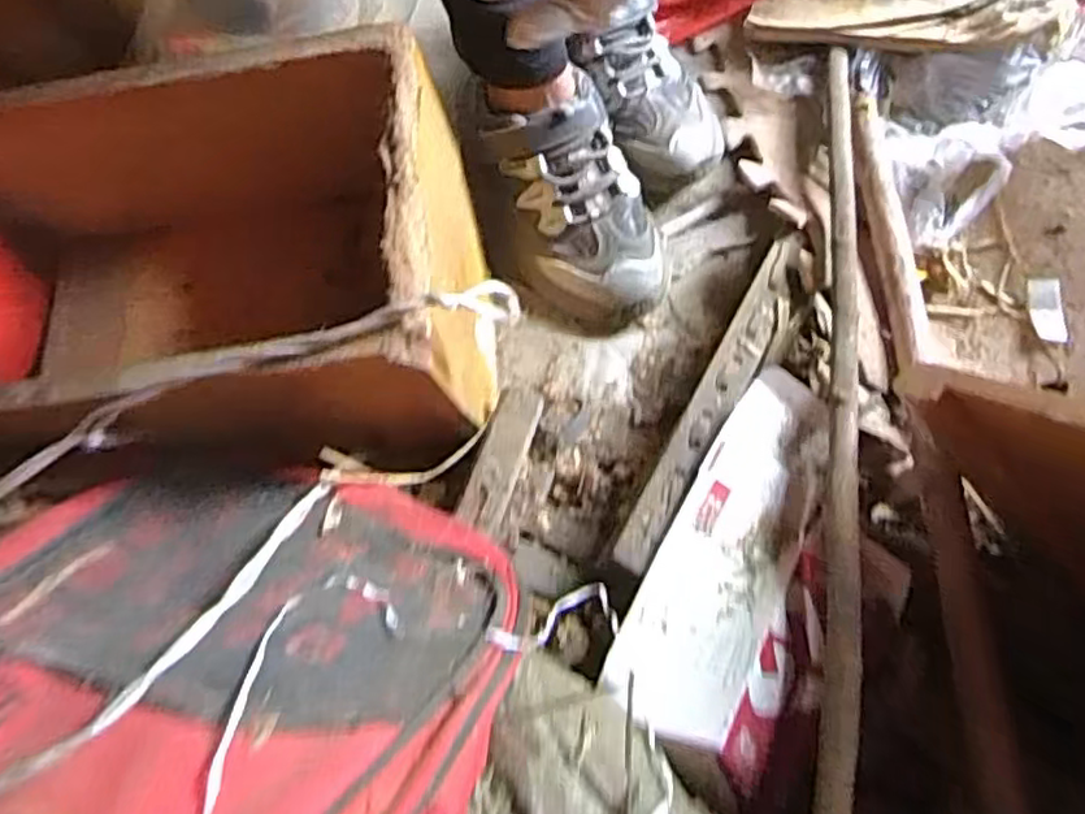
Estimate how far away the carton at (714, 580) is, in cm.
45.7
